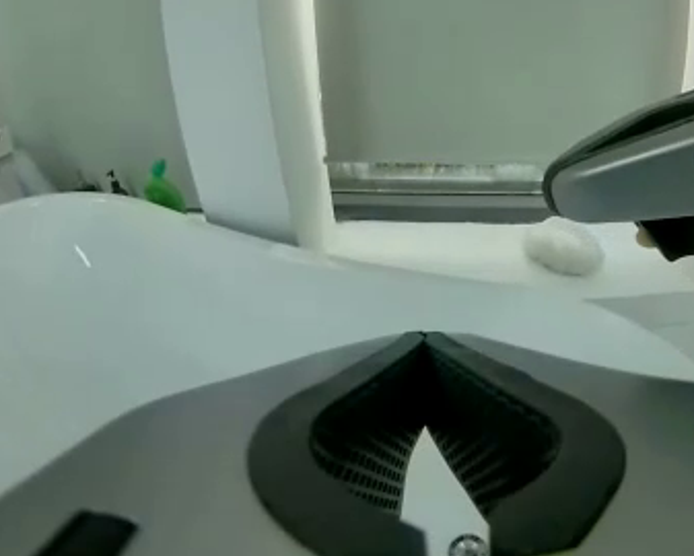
In camera coordinates, pixel (573, 122) has a depth of 42.0 cm.
Pixel (429, 29) sits 40.4 cm from the camera.
Measured from the camera, pixel (412, 196) sits behind pixel (198, 258) by 24.8 cm.
The camera sees pixel (309, 258) at a depth of 49.0 cm.
